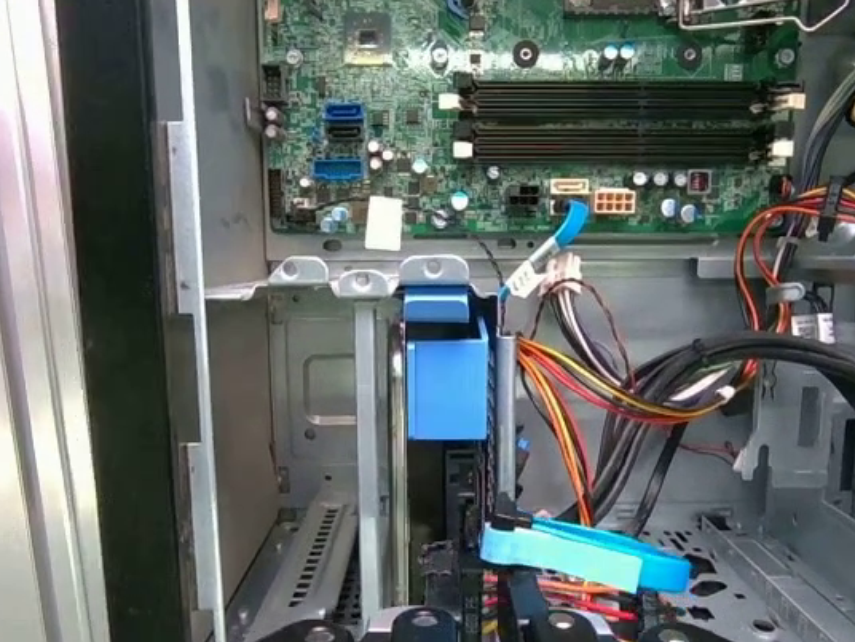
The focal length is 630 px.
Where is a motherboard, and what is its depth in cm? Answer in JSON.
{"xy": [477, 90], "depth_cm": 28.7}
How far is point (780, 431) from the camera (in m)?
0.271
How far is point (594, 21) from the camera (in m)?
0.289
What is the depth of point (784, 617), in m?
0.244
